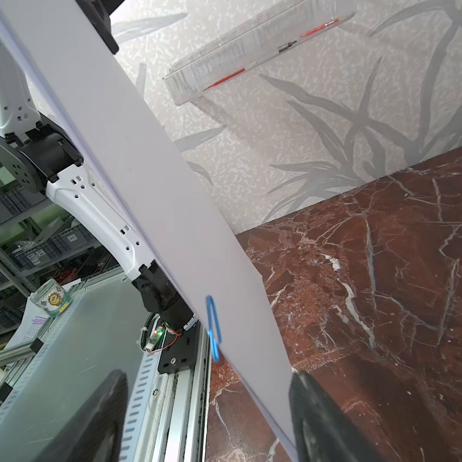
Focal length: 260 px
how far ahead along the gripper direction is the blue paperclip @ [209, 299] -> 5.1 cm forward.
